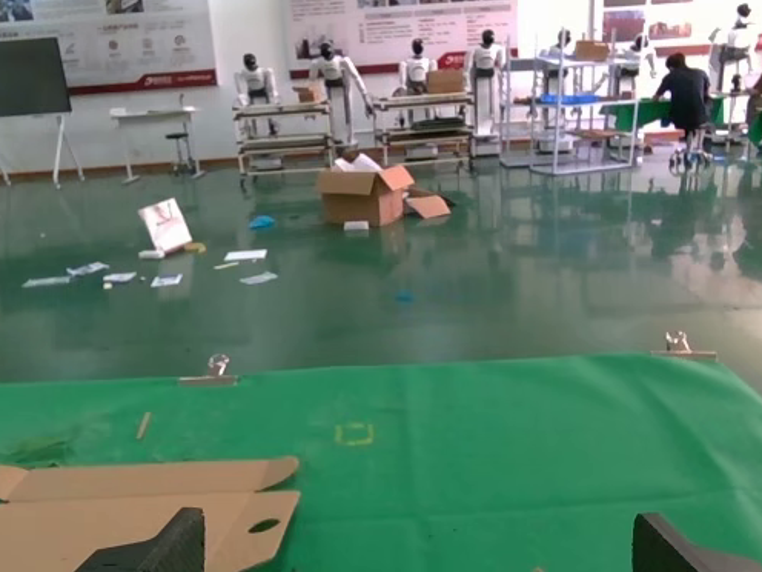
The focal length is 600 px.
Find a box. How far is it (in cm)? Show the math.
Pixel: (354, 196)
Edges: (322, 199), (403, 195)
Span in pixels = √((403 - 322)² + (199 - 195)²) = 81 px
Real span ≈ 61.8 cm
Distance = focal length · real span / span in pixels = 600 · 61.8 / 81 = 457.8 cm
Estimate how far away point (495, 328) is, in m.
2.955
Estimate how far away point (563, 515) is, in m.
0.494
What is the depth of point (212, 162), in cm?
679.3
